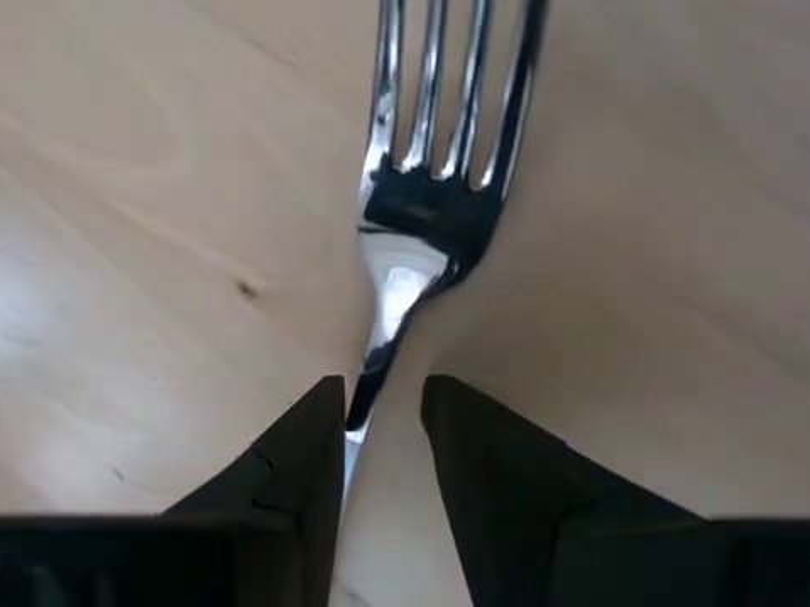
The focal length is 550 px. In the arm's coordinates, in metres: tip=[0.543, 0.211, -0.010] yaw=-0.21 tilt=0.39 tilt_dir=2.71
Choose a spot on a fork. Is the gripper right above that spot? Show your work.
Fork: at (435, 205)
Spot straight below the gripper: (402, 397)
Error right in the picture ≈ 0.008 m
Error up in the picture ≈ 0.039 m
Picture right, in the arm's axes = (cos(yaw), sin(yaw)) = (cos(-0.21), sin(-0.21)) = (0.978, -0.208)
Picture up, in the arm's axes = (-sin(yaw), cos(yaw)) = (0.208, 0.978)
Move = error right × picture right + error up × picture up = 0.008 × (0.978, -0.208) + 0.039 × (0.208, 0.978) = (0.016, 0.036) m
New position = tip + move = (0.543, 0.211) + (0.016, 0.036) = (0.559, 0.247) m
Distance to move = √(0.016² + 0.036²) = 0.039 m
Lined up (within 0.02 m)? 0.039 ≥ 0.02, so no
